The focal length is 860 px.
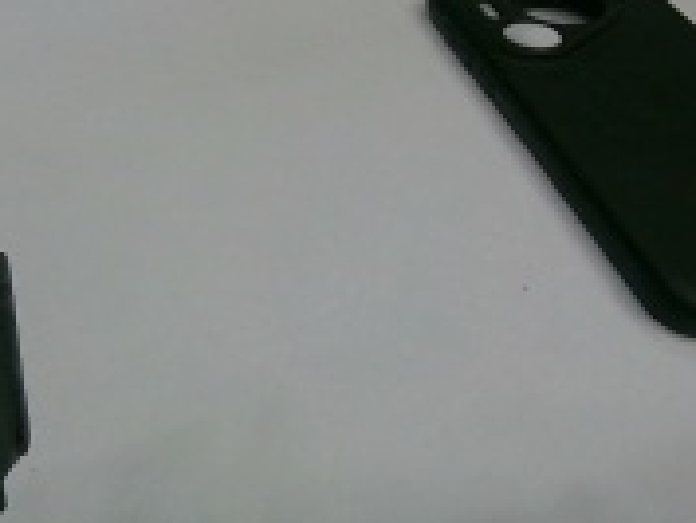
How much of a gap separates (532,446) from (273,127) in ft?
0.387

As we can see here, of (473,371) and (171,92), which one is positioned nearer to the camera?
(473,371)

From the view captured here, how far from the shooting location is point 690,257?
0.192 metres

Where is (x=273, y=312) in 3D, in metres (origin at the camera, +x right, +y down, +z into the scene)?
(-0.016, 0.011, 0.188)

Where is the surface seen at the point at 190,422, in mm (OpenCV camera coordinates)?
(-31, 31, 166)

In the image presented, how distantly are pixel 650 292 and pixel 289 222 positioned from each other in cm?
8.6

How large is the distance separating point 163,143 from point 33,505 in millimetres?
110

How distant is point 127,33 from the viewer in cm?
27.4

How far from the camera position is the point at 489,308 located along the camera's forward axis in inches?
7.52

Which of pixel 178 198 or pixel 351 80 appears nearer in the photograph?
pixel 178 198

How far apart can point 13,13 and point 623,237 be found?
0.207 meters

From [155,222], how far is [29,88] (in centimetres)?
7.4

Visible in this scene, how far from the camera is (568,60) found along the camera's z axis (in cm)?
25.2

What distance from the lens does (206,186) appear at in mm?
219

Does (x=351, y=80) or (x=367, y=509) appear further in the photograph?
(x=351, y=80)

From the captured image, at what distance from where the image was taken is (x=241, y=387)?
17.3cm

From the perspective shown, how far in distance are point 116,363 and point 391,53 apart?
0.142 metres

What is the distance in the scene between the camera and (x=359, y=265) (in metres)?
0.199

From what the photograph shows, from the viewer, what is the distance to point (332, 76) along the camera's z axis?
25.9 centimetres

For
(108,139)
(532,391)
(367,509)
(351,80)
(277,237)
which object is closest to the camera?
(367,509)

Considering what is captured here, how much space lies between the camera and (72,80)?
252 millimetres

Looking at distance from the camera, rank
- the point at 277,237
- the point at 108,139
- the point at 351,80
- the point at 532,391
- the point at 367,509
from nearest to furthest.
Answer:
the point at 367,509 < the point at 532,391 < the point at 277,237 < the point at 108,139 < the point at 351,80

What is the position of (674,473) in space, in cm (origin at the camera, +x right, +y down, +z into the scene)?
(6.2, 4.0, 16.1)
